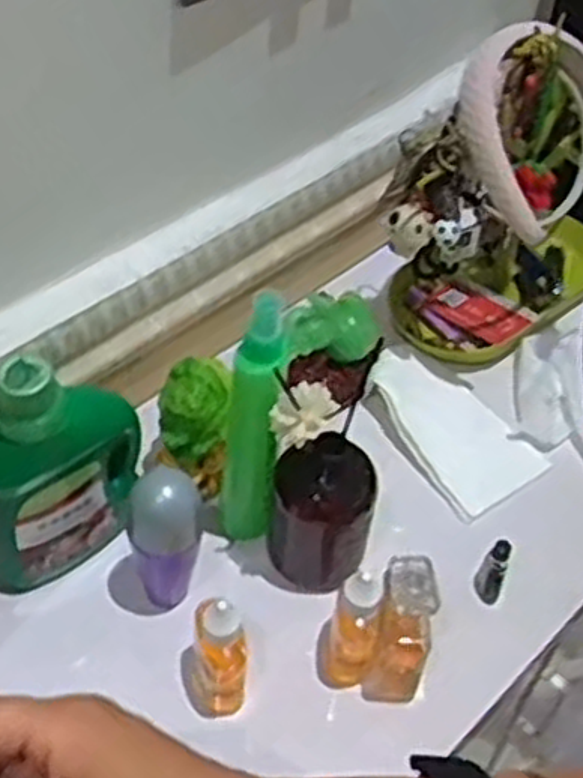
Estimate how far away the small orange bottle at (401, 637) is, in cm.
59.0
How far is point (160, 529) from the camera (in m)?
0.610
